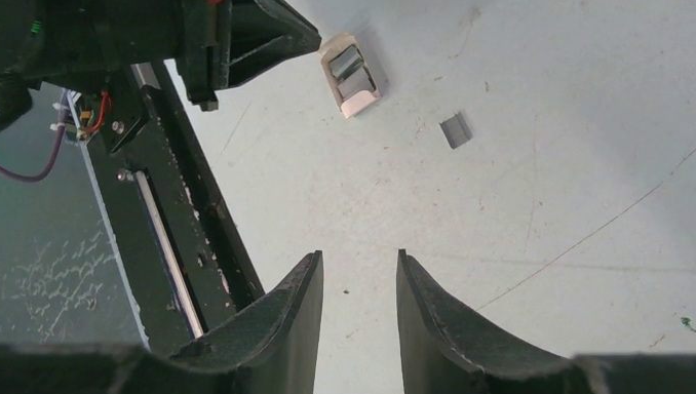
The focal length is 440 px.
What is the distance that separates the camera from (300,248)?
370mm

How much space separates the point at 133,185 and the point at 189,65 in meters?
0.295

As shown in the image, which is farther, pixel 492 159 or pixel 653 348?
pixel 492 159

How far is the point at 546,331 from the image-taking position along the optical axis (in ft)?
0.874

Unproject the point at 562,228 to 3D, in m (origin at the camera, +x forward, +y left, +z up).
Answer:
(0.270, -0.133, -0.020)

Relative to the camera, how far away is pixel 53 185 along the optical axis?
57.3 centimetres

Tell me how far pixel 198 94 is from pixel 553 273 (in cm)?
24.1

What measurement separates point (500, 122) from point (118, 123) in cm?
41.5

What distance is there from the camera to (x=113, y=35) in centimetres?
21.7

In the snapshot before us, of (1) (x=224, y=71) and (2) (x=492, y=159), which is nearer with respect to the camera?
(1) (x=224, y=71)

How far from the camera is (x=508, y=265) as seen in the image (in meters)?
0.283

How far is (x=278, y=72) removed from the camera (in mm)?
406

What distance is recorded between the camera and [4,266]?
2.014 feet

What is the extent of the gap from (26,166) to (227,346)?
688mm

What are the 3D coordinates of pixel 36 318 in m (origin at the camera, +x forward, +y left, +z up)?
(0.557, 0.389, -0.152)

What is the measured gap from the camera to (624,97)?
262mm

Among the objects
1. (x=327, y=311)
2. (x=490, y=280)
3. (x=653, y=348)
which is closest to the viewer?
(x=653, y=348)

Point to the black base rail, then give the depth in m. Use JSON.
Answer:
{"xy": [186, 222], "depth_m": 0.443}
